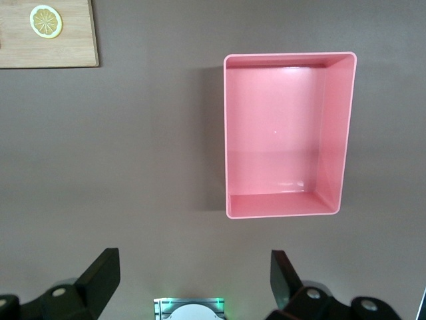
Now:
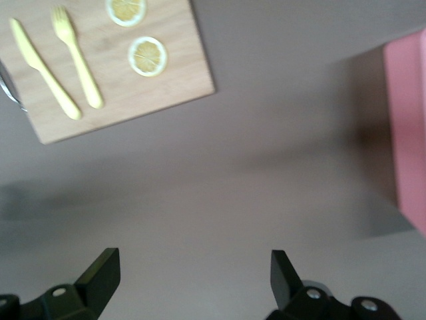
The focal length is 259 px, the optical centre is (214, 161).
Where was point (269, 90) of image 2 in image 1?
[141, 76]
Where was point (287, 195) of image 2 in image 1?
[143, 162]
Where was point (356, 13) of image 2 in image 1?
[208, 38]
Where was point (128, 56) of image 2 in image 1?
[29, 16]
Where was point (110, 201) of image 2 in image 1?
out of view
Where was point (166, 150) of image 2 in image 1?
[51, 102]
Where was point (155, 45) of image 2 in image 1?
[53, 14]
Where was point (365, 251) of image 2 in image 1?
[198, 220]
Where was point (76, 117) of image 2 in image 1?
out of view
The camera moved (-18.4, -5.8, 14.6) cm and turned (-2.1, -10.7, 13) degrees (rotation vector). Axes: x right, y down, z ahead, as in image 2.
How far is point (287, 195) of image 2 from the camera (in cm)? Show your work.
Same point in image 1: (143, 162)
Lens distortion: small
Without the rotation = (143, 162) rotated by (2.1, 10.7, -13) degrees = (194, 163)
Shift in x = 194 - 287 = -93 px
Pixels from centre = 194 - 214 = -20 px
Depth = (focal length * move right - pixels from centre * move ahead) / shift = (259 * (-18.4) - (-20) * 14.6) / (-93) = (-4765.6 - (-292)) / (-93) = -4473.6 / (-93) = 48.1 cm
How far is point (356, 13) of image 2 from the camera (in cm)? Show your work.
Same point in image 1: (208, 38)
Lens distortion: small
Without the rotation = (208, 38) rotated by (2.1, 10.7, -13) degrees = (227, 25)
Shift in x = 227 - 356 = -129 px
Pixels from centre = 227 - 214 = 13 px
Depth = (focal length * move right - pixels from centre * move ahead) / shift = (259 * (-18.4) - 13 * 14.6) / (-129) = (-4765.6 - 189.8) / (-129) = -4955.4 / (-129) = 38.4 cm
